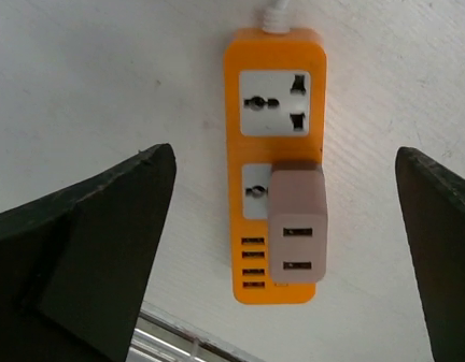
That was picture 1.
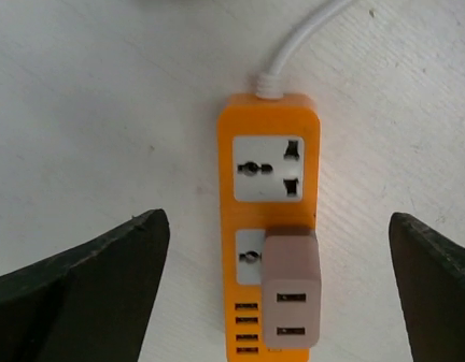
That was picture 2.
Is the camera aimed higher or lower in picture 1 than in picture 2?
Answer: lower
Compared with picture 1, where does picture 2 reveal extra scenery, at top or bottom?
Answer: top
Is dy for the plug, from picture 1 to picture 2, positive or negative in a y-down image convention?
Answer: positive
